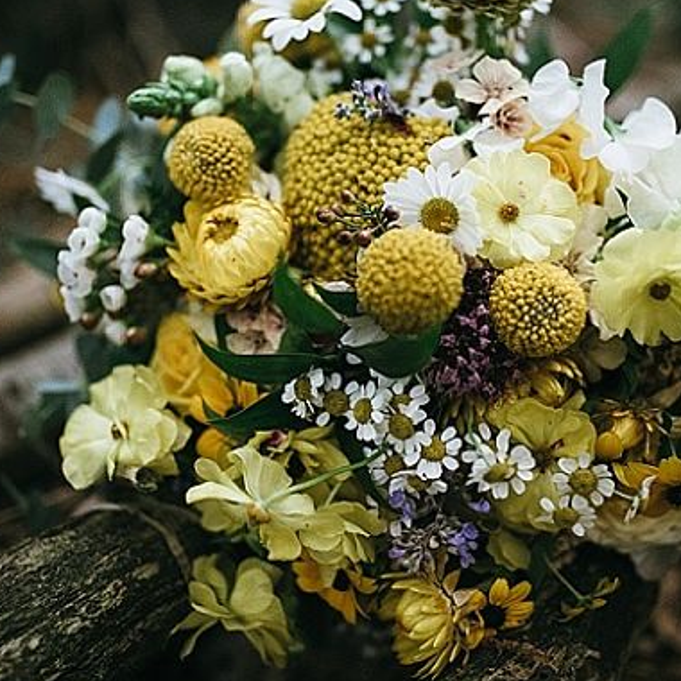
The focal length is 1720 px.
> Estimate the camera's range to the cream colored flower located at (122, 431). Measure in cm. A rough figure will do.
56 cm
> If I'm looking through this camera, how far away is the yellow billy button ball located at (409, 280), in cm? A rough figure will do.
50 cm
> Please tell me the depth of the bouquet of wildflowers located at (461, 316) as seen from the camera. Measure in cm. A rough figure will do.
53 cm
